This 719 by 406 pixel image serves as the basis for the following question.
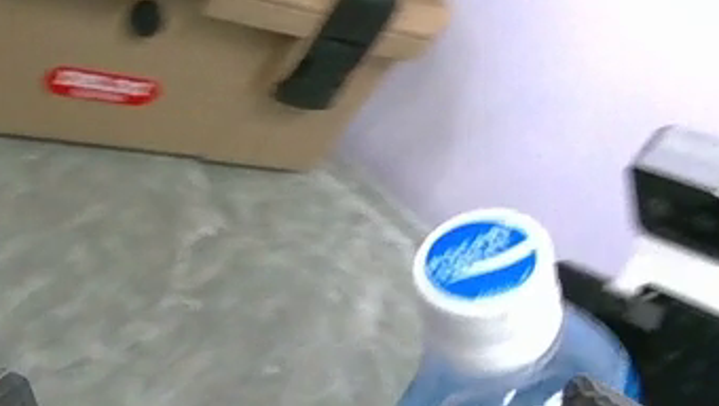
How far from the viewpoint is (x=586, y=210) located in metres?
0.807

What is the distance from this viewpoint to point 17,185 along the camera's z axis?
598 millimetres

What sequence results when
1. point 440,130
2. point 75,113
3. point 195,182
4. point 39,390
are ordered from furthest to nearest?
point 440,130, point 195,182, point 75,113, point 39,390

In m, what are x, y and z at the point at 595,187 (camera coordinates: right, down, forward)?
(0.202, -0.012, 0.797)

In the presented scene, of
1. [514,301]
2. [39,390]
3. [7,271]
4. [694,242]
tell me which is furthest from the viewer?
[7,271]

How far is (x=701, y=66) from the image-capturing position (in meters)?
0.726

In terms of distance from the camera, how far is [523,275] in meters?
0.192

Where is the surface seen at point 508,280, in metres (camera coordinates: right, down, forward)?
(0.031, 0.016, 0.192)

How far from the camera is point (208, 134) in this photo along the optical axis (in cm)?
68.6

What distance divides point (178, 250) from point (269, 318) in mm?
79

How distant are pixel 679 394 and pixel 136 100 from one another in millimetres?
431

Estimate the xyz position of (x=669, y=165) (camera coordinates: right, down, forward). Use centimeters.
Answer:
(10.9, -1.3, 32.9)

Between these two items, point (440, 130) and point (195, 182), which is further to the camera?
point (440, 130)

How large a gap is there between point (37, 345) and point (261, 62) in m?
0.245

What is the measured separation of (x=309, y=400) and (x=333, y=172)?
0.849 feet

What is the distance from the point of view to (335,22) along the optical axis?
2.001 feet

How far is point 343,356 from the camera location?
25.64 inches

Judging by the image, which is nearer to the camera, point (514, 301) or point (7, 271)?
point (514, 301)

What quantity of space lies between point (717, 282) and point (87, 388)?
1.148ft

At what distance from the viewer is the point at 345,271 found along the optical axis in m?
0.719

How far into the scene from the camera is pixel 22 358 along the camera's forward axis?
1.669 ft

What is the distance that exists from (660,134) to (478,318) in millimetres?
181
